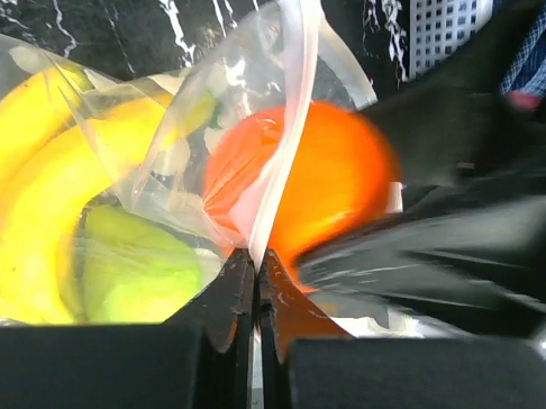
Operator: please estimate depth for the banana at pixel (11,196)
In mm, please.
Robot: 244 mm
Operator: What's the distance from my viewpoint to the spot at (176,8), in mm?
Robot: 302 mm
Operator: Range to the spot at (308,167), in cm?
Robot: 14.9 cm
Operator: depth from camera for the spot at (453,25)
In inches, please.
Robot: 14.3 in
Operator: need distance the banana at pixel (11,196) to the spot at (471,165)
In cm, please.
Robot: 24.4 cm
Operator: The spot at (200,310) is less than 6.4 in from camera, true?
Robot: yep
